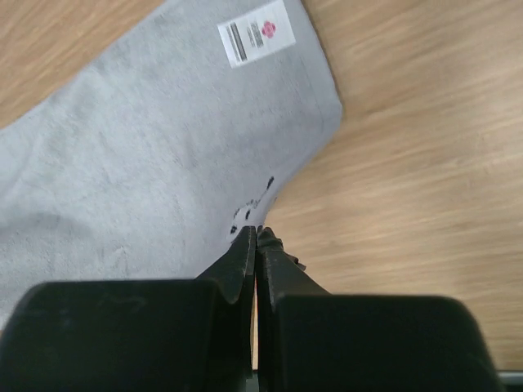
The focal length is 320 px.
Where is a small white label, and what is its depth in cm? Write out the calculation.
Position in the image: (260, 33)
Endpoints: (225, 46), (289, 21)
Apparent span = sqrt((289 - 225)**2 + (46 - 21)**2) = 69 px
True span ~ 5.0 cm
Depth = focal length * true span / apparent span = 320 * 5.0 / 69 = 23.2 cm
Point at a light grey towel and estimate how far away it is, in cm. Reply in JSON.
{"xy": [135, 173], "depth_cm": 31.2}
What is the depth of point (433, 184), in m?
0.215
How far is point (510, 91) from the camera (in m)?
0.183
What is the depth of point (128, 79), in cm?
27.7
